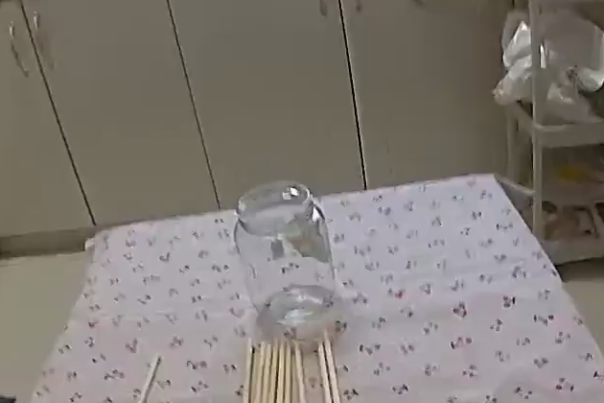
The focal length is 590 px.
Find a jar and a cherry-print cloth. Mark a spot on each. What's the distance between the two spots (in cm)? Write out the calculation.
Jar: at (283, 233), depth ≈ 50.5 cm
Cherry-print cloth: at (464, 345), depth ≈ 49.5 cm
Difference across the image ≈ 18.4 cm
Depth difference = 50.5 - 49.5 = 1.0 cm
Total distance = sqrt(difference across the image^2 + depth difference^2) = sqrt(18.4^2 + 1.0^2) = 18.4 cm
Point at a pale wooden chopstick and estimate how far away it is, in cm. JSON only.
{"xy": [299, 367], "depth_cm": 50.7}
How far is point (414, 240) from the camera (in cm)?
63.9
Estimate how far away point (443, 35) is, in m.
1.18
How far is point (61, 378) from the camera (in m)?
0.54
